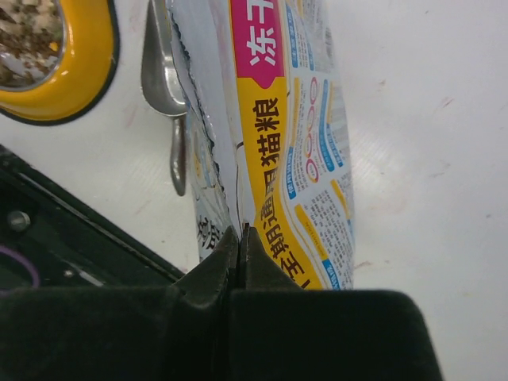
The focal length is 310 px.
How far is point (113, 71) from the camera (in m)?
0.399
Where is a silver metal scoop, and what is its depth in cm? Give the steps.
Position in the image: (161, 87)
Endpoints: (147, 17), (183, 194)
Size in pixels = sqrt((183 - 147)**2 + (194 - 17)**2) = 181 px
Actual size ~ 21.2 cm
Depth = focal length * actual size / size in pixels = 310 * 21.2 / 181 = 36.3 cm
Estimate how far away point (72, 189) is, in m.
0.432
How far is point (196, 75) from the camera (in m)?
0.117
